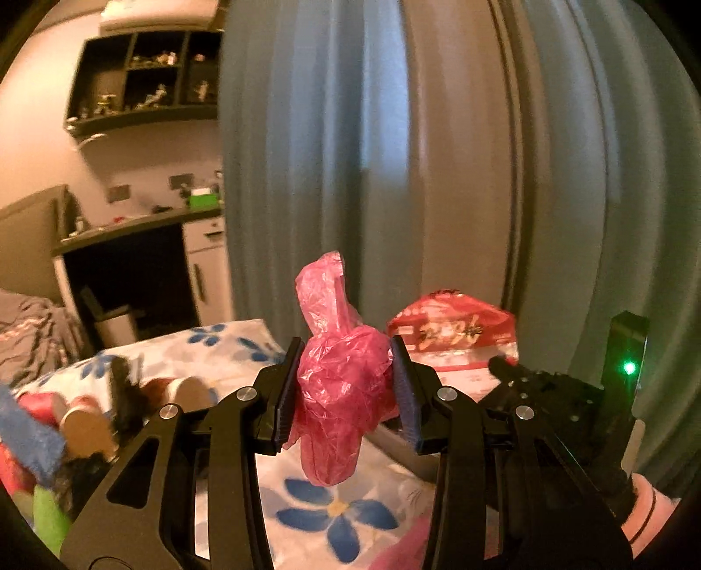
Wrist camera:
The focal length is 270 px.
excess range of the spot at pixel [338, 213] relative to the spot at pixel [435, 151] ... 220 millimetres.
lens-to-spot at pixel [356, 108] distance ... 565 millimetres.
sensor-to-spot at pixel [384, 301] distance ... 661 millimetres.
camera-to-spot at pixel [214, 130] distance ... 1459 millimetres.
